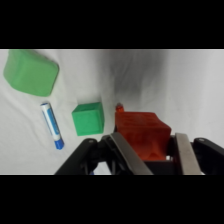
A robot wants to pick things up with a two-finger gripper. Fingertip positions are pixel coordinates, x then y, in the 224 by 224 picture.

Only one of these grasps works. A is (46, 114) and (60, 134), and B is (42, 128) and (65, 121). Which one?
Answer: B

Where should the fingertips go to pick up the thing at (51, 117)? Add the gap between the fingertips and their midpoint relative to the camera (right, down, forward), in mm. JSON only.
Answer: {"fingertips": [[46, 127], [62, 125]], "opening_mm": 38, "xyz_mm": [-142, 32, 296]}

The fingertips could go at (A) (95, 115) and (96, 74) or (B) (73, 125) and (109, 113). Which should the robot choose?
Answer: B

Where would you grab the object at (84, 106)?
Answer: [[70, 116], [110, 119]]

